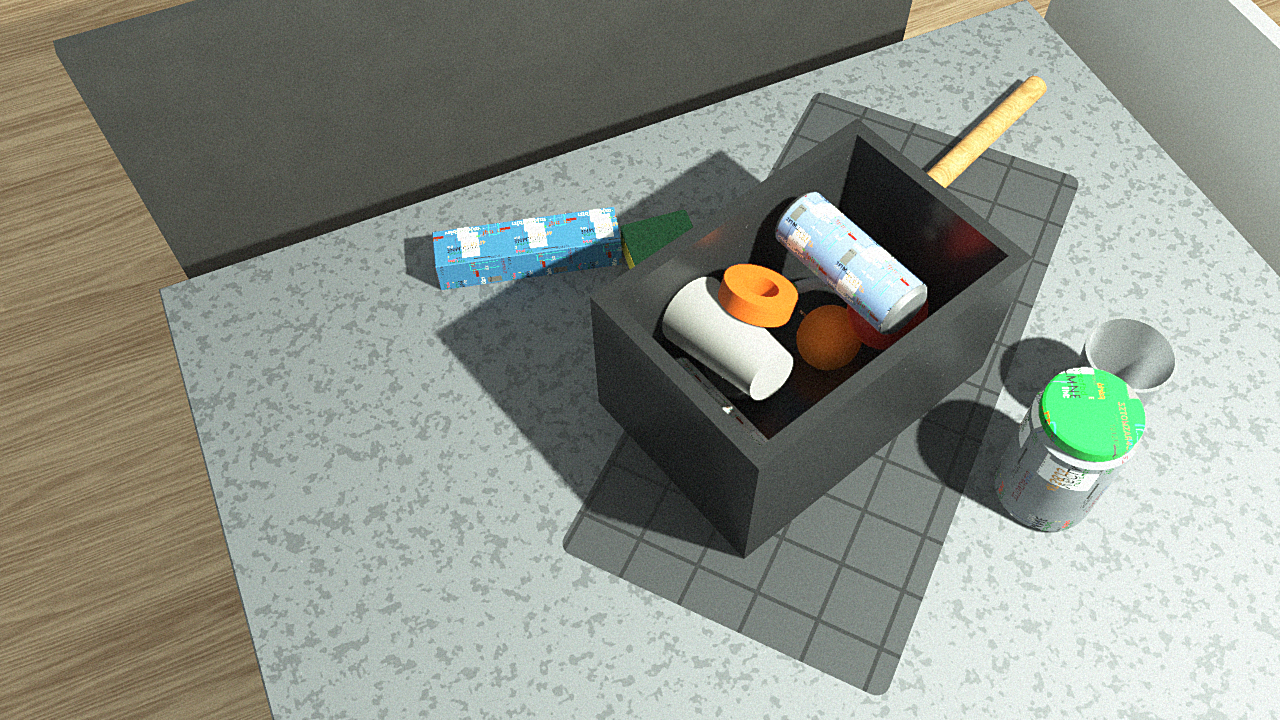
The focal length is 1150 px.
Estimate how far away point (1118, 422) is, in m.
0.879
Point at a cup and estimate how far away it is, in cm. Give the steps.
Location: (725, 340)
Edges: (677, 294), (774, 391)
Size in the image = √((774 − 677)² + (391 − 294)²) = 137 px
Actual size ≈ 11.7 cm
Depth = focal length × actual size ÷ size in the image = 1150 × 11.7 ÷ 137 = 98.2 cm
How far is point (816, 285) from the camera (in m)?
1.004
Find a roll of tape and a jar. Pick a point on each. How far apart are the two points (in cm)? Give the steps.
Roll of tape: pixel (757, 295), depth ≈ 95.0 cm
Jar: pixel (1069, 448), depth ≈ 87.4 cm
Difference in the image plane ≈ 26.0 cm
Depth difference = 95.0 − 87.4 = 7.6 cm
Straight-line distance = √(difference in the image plane² + depth difference²) = √(26.0² + 7.6²) = 27.1 cm
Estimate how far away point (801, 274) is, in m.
1.129
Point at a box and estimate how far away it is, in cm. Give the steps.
Location: (527, 248)
Edges: (435, 261), (619, 235)
Size in the image = √((619 − 435)² + (261 − 235)²) = 186 px
Actual size ≈ 17.9 cm
Depth = focal length × actual size ÷ size in the image = 1150 × 17.9 ÷ 186 = 110.7 cm
